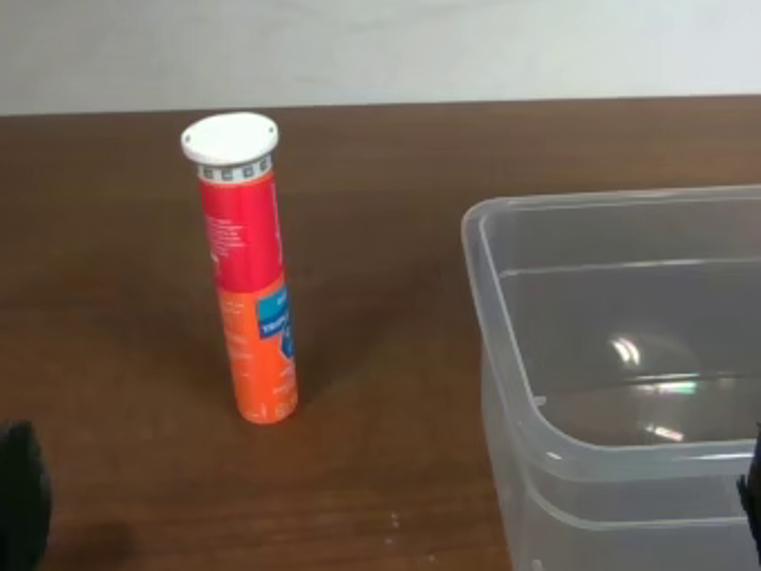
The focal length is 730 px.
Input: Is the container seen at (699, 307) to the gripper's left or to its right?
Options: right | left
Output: right
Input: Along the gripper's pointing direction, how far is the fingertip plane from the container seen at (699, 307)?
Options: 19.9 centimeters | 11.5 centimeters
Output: 19.9 centimeters
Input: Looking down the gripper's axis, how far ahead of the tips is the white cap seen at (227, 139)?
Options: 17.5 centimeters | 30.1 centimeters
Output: 17.5 centimeters
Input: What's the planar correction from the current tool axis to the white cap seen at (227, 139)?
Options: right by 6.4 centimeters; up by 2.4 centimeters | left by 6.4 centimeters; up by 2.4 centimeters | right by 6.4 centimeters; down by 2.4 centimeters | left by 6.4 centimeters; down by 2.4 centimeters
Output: left by 6.4 centimeters; down by 2.4 centimeters
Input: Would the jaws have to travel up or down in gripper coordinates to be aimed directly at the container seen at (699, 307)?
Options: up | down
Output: down
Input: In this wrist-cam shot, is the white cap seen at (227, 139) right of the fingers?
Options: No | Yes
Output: No
